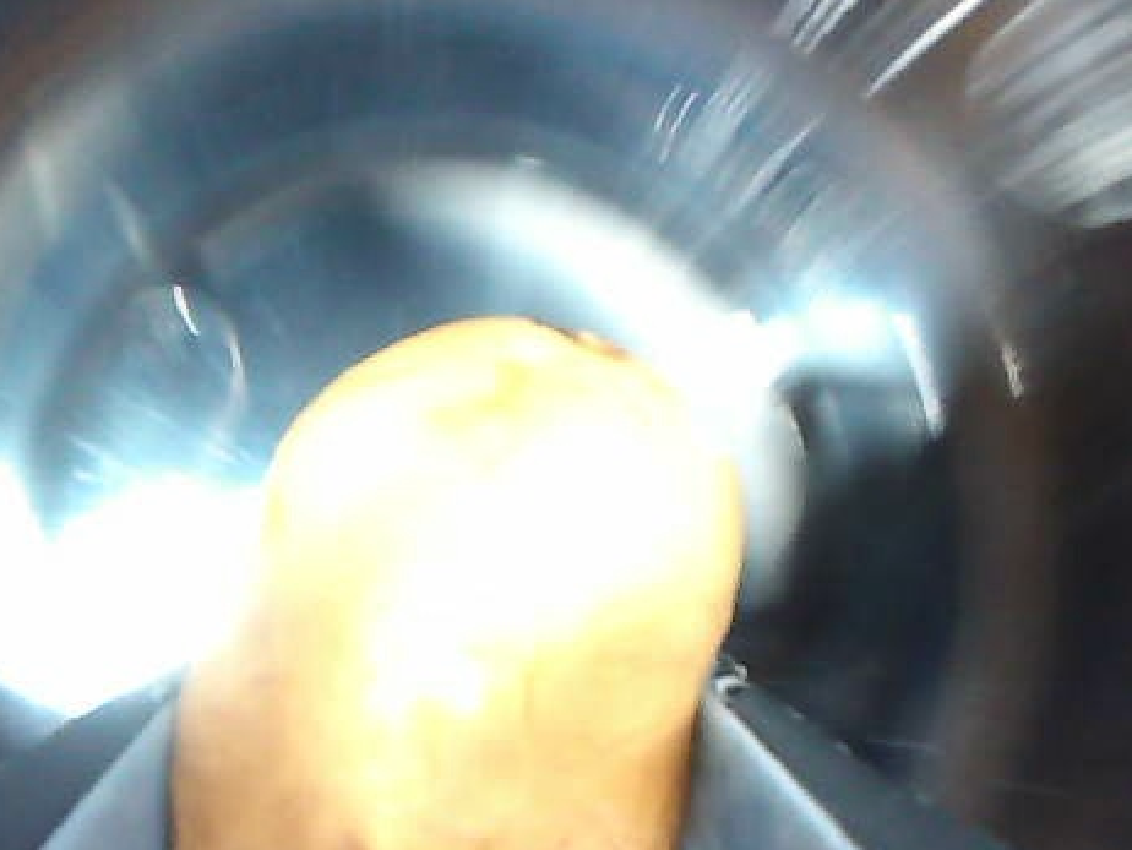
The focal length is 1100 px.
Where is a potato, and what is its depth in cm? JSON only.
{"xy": [430, 765], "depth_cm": 9.4}
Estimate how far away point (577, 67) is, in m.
0.190
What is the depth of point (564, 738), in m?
0.098
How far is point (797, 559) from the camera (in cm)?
21.0
